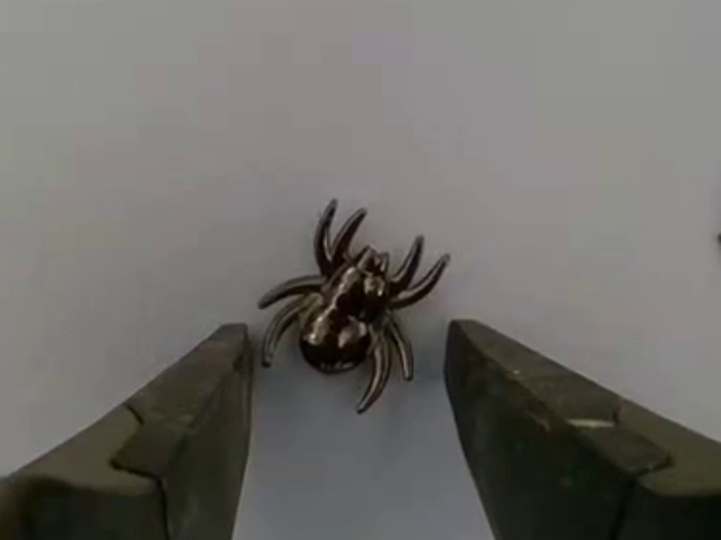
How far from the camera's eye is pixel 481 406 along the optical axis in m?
0.094

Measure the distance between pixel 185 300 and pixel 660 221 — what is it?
0.082 metres

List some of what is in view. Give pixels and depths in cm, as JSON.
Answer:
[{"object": "small dark spider", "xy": [347, 312], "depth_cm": 10.2}]

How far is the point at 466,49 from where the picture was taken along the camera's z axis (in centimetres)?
10.9

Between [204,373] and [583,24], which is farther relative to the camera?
[583,24]

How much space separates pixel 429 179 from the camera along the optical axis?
0.355 ft

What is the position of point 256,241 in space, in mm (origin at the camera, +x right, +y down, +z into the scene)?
(-18, -5, 105)

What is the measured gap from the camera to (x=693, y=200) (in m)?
0.113

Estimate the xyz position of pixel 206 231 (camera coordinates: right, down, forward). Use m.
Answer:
(-0.026, -0.007, 0.104)

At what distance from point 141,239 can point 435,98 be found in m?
0.056

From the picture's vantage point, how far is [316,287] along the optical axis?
10.5 centimetres

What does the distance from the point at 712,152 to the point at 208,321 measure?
0.091 metres

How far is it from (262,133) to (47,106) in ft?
0.124

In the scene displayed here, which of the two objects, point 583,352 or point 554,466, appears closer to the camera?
point 554,466

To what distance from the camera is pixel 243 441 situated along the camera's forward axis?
0.306ft

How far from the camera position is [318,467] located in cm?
10.5

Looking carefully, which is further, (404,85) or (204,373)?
(404,85)

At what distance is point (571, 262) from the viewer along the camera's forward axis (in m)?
0.111
